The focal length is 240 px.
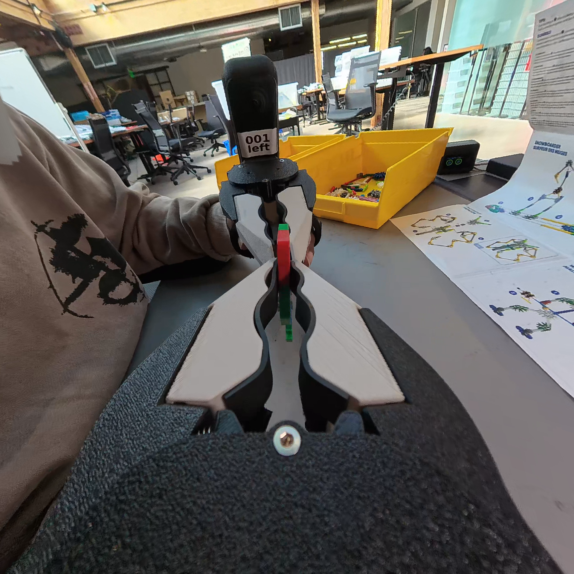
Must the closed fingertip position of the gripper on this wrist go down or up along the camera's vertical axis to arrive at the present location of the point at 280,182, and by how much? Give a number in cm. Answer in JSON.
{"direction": "up", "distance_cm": 8.7}

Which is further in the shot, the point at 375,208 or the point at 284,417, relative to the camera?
the point at 375,208

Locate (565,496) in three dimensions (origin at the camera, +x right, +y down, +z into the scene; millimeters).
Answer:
(166, 125, 144)

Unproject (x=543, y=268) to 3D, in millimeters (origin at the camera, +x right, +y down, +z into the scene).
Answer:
(307, -23, 288)

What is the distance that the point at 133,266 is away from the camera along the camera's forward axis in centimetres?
38.2

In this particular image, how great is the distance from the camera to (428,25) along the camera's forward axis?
15.901 ft

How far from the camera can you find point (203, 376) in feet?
0.229

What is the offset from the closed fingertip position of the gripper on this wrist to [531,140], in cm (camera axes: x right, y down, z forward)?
(38.6, -21.8, 22.8)

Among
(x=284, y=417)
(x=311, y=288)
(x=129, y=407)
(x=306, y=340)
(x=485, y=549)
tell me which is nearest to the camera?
(x=485, y=549)

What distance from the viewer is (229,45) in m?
1.773

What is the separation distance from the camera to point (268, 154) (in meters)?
0.258

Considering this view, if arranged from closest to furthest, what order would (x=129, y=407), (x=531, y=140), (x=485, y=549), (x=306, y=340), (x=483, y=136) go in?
1. (x=485, y=549)
2. (x=129, y=407)
3. (x=306, y=340)
4. (x=531, y=140)
5. (x=483, y=136)

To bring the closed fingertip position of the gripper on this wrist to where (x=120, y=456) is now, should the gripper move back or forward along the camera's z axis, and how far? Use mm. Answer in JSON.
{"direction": "back", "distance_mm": 100}

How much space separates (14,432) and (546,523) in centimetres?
35.2

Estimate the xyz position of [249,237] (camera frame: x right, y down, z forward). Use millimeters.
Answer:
(-30, -39, 191)

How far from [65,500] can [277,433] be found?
42mm

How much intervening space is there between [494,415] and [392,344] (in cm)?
17.6

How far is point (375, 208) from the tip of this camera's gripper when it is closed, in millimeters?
295

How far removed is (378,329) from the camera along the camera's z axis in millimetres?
87

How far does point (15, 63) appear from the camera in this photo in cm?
196.5

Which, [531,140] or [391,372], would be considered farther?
[531,140]

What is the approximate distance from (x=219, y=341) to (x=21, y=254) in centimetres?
26.6

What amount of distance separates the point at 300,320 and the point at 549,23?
0.504m

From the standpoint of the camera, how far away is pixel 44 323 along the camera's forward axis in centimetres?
22.2

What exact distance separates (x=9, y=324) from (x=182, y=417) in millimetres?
243

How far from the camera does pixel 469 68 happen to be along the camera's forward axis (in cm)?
427.1

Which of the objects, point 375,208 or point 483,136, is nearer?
point 375,208
